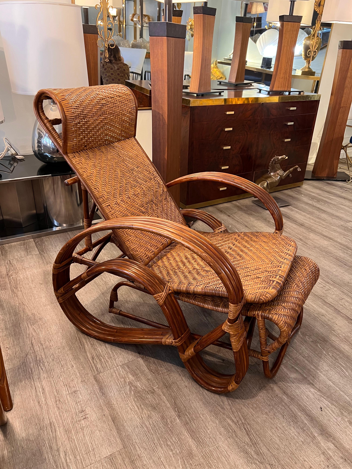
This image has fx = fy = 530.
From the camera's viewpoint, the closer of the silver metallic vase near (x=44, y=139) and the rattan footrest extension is the rattan footrest extension.
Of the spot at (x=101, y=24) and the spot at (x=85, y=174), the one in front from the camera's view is the spot at (x=85, y=174).
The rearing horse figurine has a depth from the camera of 11 feet.
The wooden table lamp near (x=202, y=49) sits 10 feet from the camera.
